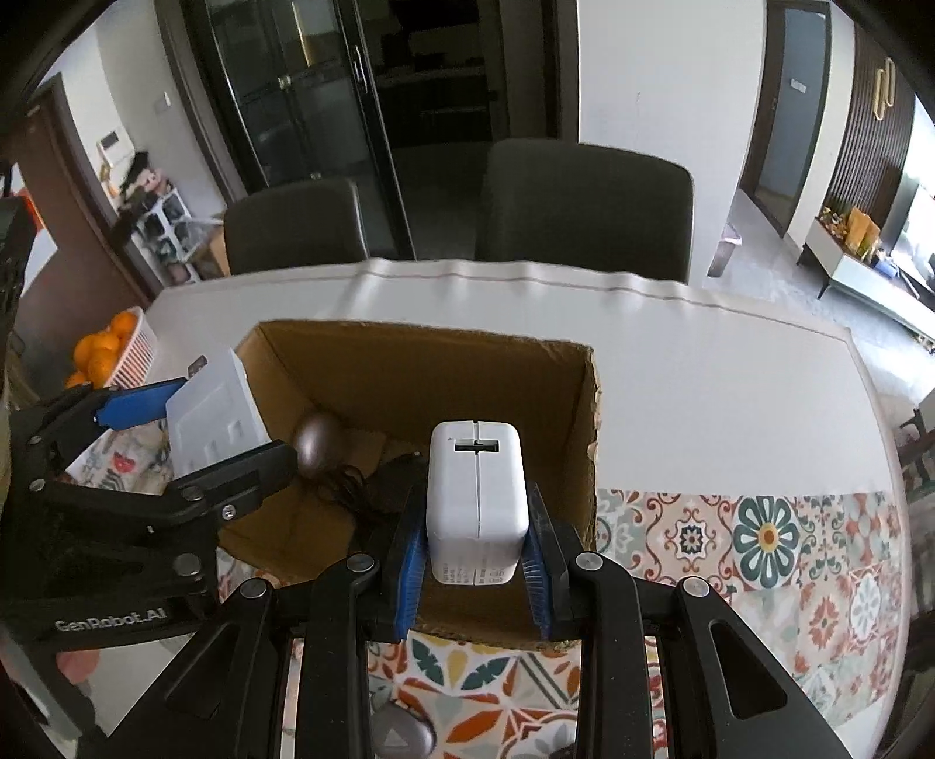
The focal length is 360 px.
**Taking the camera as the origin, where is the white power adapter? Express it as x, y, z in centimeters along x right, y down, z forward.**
(0.1, 2.4, 9.7)

